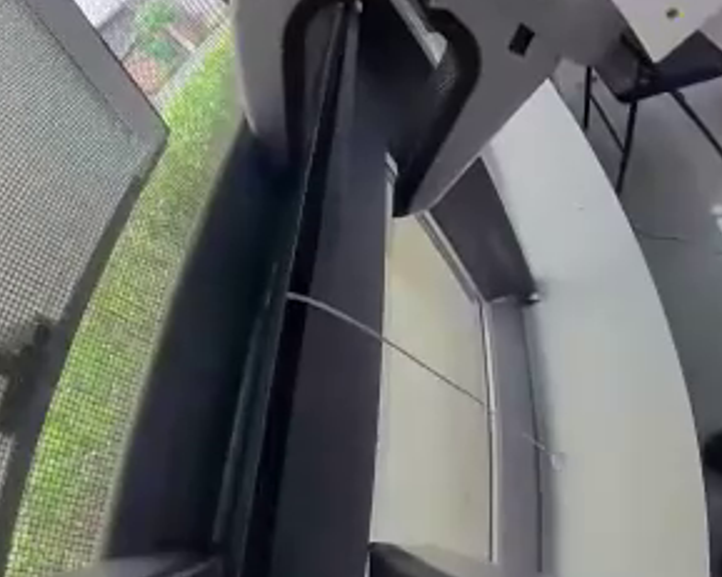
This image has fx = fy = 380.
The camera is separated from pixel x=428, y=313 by 72 cm.
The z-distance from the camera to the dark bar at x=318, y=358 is 12 cm.
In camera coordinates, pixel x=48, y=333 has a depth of 29 cm.
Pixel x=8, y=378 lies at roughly 25 cm from the camera.
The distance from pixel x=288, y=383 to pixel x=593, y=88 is 204 cm.
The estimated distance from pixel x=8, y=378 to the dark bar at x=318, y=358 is 33 cm.
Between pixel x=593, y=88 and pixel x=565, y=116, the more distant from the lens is pixel x=593, y=88.
